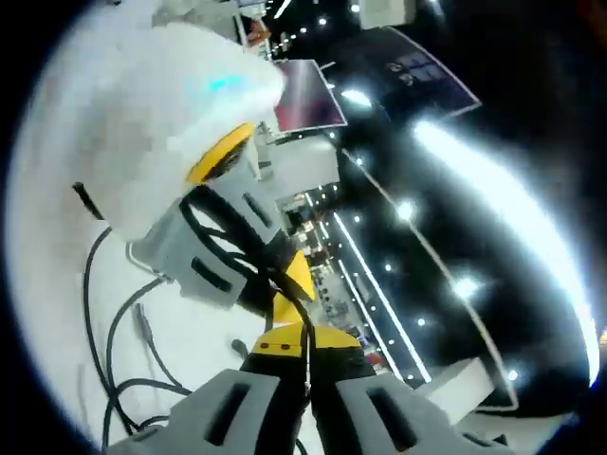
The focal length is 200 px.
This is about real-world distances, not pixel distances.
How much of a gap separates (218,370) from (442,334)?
10.841 feet

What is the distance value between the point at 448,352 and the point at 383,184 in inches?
123.94

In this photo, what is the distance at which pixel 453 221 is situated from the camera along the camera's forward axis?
2.106 meters

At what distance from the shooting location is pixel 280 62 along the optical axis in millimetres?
465

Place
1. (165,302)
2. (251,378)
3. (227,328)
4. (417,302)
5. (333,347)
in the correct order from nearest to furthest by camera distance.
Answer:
(251,378) < (333,347) < (165,302) < (227,328) < (417,302)

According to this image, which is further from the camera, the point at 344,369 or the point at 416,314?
the point at 416,314

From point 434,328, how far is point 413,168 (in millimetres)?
2548

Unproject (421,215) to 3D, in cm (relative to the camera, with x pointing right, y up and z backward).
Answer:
(158.2, 18.2, -271.4)

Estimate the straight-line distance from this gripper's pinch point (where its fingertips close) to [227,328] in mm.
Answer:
286

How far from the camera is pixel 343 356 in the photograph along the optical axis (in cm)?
7.2

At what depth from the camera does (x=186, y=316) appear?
19.5 cm

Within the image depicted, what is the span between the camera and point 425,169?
2.434m

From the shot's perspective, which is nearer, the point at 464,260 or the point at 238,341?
the point at 238,341

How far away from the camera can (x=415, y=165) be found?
8.517 ft

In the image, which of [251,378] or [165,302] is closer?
[251,378]

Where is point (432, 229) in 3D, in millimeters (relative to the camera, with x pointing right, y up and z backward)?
(1661, -29, -2536)

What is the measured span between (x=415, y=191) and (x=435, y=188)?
423 mm

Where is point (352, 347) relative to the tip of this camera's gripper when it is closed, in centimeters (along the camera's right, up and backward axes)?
(0.5, 0.1, 4.8)

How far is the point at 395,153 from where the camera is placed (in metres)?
2.957

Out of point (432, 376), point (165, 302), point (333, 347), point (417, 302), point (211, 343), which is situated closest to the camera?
point (333, 347)

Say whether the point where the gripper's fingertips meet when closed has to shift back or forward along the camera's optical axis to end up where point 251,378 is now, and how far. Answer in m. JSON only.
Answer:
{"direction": "back", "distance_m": 0.077}

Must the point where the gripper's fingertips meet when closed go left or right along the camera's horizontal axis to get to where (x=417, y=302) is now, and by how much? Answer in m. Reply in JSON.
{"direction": "right", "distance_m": 1.732}

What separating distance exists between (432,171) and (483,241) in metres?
1.166

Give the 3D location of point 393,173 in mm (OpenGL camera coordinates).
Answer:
(1323, 922, -3178)

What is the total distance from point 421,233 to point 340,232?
227.1 cm

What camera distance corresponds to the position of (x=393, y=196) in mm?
3311

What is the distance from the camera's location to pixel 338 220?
482.9 centimetres
